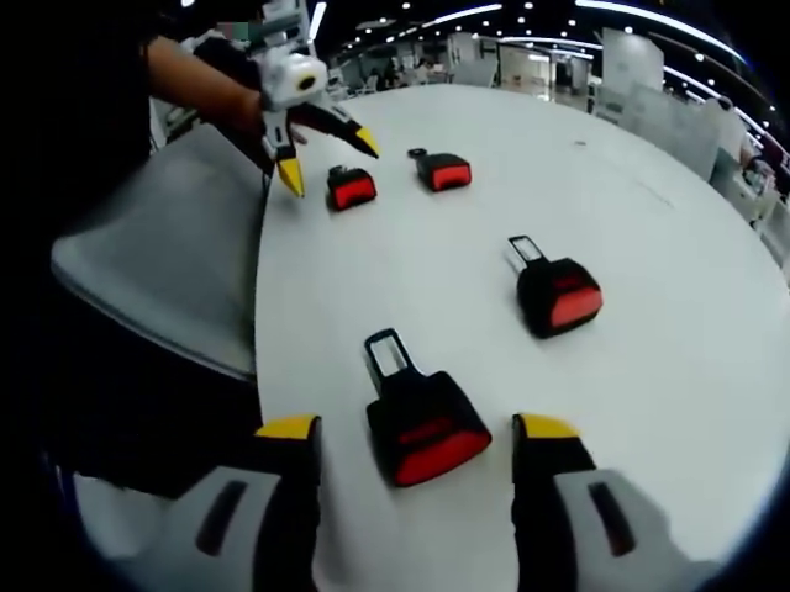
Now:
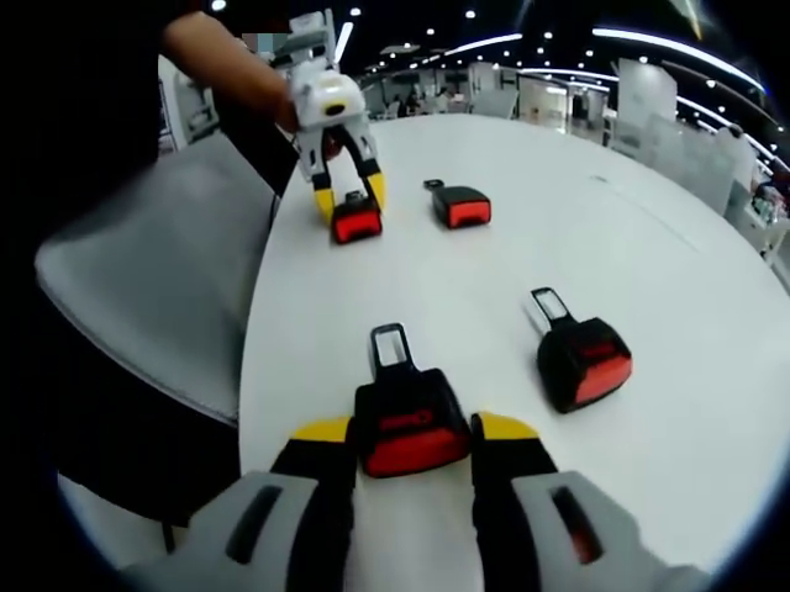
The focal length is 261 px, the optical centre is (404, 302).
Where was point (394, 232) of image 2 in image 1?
[384, 198]
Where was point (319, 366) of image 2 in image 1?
[327, 316]
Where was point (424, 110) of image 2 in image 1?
[403, 82]
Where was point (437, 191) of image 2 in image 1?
[421, 159]
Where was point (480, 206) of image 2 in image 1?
[461, 170]
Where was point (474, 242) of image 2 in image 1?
[458, 202]
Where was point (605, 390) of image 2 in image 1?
[578, 318]
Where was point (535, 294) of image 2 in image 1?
[512, 241]
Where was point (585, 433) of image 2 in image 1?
[566, 359]
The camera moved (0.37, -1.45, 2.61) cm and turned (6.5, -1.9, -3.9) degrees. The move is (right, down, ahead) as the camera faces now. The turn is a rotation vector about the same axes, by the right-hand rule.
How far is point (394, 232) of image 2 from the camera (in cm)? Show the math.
In image 1: (384, 198)
Lens distortion: small
Corrected for the turn = (384, 198) rotated by (-6.5, 1.9, 3.9) degrees = (399, 230)
Shift in x = 399 − 394 = 5 px, too small to triangulate
Depth ≈ 26.9 cm
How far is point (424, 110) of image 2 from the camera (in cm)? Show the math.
In image 1: (403, 82)
Lens distortion: too large to triangulate
Depth ≈ 458.1 cm
